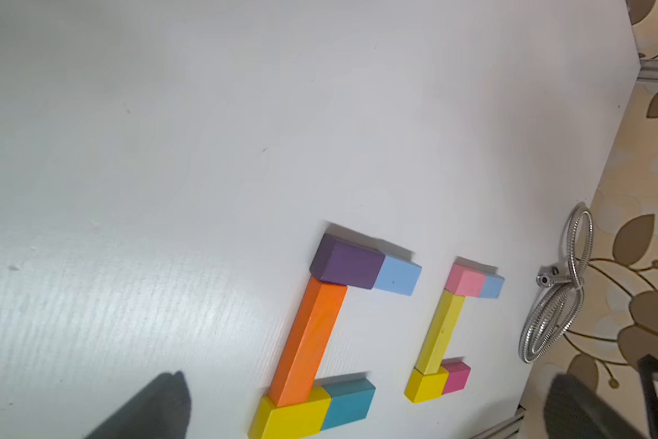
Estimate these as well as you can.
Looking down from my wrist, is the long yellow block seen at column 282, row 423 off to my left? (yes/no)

yes

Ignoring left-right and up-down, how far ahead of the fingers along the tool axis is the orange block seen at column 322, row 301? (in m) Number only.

0.143

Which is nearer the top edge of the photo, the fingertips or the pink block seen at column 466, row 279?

the pink block seen at column 466, row 279

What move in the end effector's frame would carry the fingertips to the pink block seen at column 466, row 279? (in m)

0.111 to the right, 0.191 down, 0.263 forward

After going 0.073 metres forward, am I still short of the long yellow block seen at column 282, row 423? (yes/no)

yes

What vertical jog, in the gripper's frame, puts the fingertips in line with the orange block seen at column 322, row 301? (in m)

0.106 down

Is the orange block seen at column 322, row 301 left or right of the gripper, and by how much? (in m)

0.033 to the left

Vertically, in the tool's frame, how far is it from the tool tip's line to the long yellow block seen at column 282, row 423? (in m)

0.182 down

